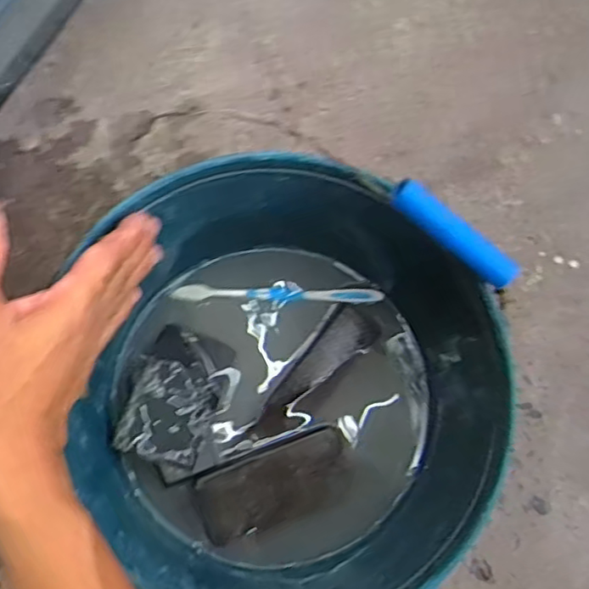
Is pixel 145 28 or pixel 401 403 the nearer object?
pixel 401 403

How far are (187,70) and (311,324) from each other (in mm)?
413

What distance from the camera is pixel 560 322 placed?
75.6 centimetres

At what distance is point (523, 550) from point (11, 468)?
581 millimetres

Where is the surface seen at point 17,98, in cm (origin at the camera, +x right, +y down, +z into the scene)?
(-34.4, -24.3, 77.6)

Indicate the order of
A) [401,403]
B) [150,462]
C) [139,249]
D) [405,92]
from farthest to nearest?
[405,92], [401,403], [150,462], [139,249]

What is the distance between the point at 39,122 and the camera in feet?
2.544

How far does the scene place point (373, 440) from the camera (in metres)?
0.644

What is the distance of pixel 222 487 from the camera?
0.510 meters

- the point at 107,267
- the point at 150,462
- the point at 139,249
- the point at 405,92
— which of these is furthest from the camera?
the point at 405,92

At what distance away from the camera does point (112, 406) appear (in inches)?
20.32

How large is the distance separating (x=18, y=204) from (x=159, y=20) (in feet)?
1.026

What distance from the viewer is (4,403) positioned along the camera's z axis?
311mm

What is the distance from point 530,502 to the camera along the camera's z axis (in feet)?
2.303

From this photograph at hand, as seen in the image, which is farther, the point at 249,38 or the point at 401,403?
the point at 249,38

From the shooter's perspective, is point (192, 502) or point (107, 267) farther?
point (192, 502)

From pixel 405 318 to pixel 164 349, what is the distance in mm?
211

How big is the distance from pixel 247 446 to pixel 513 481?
0.348 m

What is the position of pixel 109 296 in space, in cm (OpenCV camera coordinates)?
(-11.3, 0.1, 38.2)

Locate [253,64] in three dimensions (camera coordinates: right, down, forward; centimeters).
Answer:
(-5.3, -29.7, 80.9)

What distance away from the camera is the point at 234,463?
51.8 cm

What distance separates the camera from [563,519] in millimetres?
700

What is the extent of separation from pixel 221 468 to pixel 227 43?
0.564 metres
